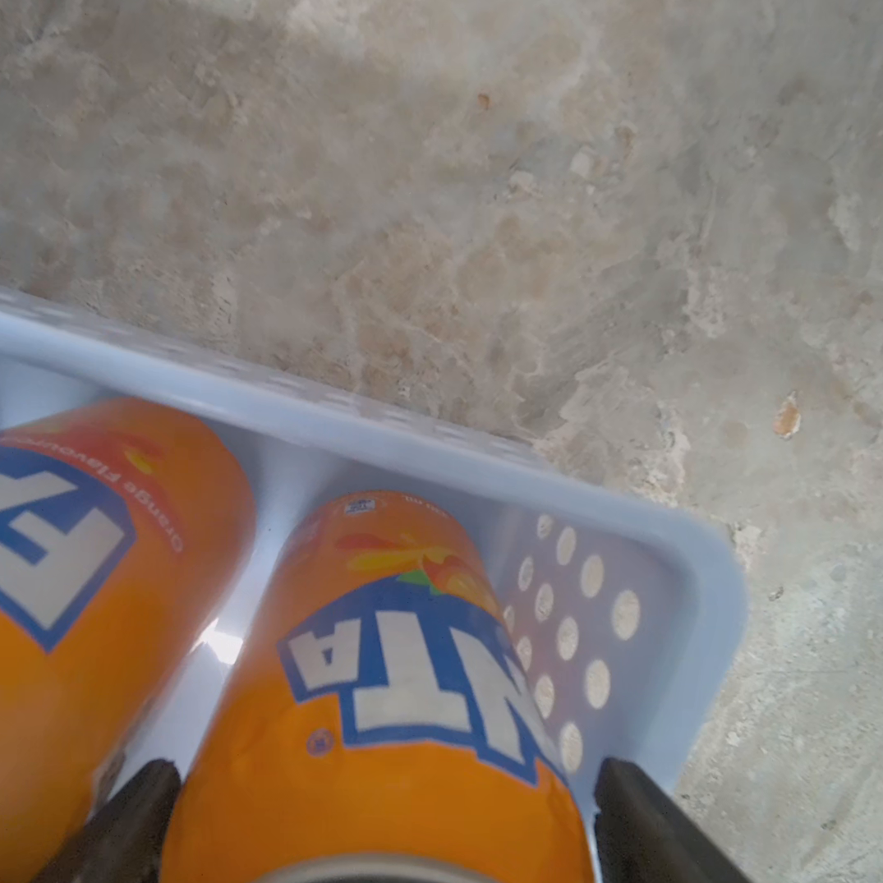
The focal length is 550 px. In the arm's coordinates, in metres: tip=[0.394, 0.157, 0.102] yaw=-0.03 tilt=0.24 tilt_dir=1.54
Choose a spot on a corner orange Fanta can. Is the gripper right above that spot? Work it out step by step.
Corner orange Fanta can: pixel (375, 632)
Spot straight below the gripper: (392, 570)
Offset right in the picture ≈ -0.003 m
Offset up in the picture ≈ 0.026 m (as if seen from straight overhead; perspective puts the point's pixel below the landing spot)
Picture right, in the arm's axes = (cos(yaw), sin(yaw)) = (cos(-0.03), sin(-0.03)) = (1.000, -0.030)
Picture up, in the arm's axes = (-sin(yaw), cos(yaw)) = (0.030, 1.000)
Move = offset right × picture right + offset up × picture up = -0.003 × (1.000, -0.030) + 0.026 × (0.030, 1.000) = (-0.002, 0.026) m
New position = tip + move = (0.394, 0.157) + (-0.002, 0.026) = (0.392, 0.183) m
Length of the move = √((-0.002)² + 0.026²) = 0.026 m
Lined up (within 0.02 m)? 0.026 ≥ 0.02, so no
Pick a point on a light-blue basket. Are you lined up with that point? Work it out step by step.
Light-blue basket: pixel (706, 595)
Spot straight below the gripper: (392, 570)
Offset right in the picture ≈ 0.051 m
Offset up in the picture ≈ 0.033 m (as if seen from straight overhead; perspective puts the point's pixel below the landing spot)
Picture right, in the arm's axes = (cos(yaw), sin(yaw)) = (cos(-0.03), sin(-0.03)) = (1.000, -0.030)
Picture up, in the arm's axes = (-sin(yaw), cos(yaw)) = (0.030, 1.000)
Move = offset right × picture right + offset up × picture up = 0.051 × (1.000, -0.030) + 0.033 × (0.030, 1.000) = (0.052, 0.031) m
New position = tip + move = (0.394, 0.157) + (0.052, 0.031) = (0.446, 0.188) m
Length of the move = √(0.052² + 0.031²) = 0.061 m
Lined up (within 0.02 m)? 0.061 ≥ 0.02, so no
